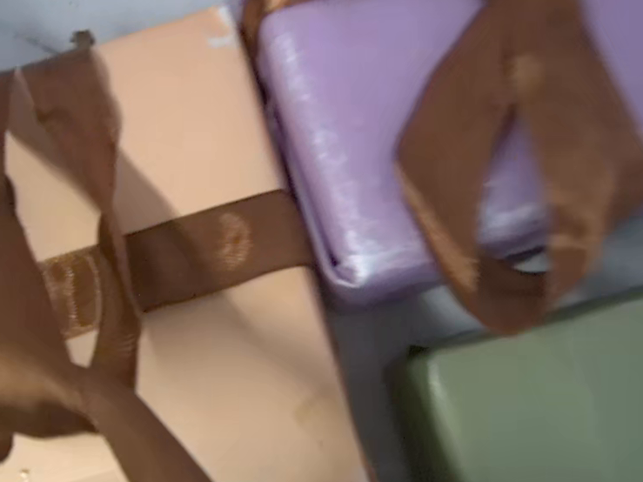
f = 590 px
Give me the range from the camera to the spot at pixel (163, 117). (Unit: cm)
approximately 15.3 cm
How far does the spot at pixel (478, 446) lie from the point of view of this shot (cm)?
approximately 14.1 cm
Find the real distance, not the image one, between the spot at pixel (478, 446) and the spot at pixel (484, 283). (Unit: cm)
approximately 3.7 cm
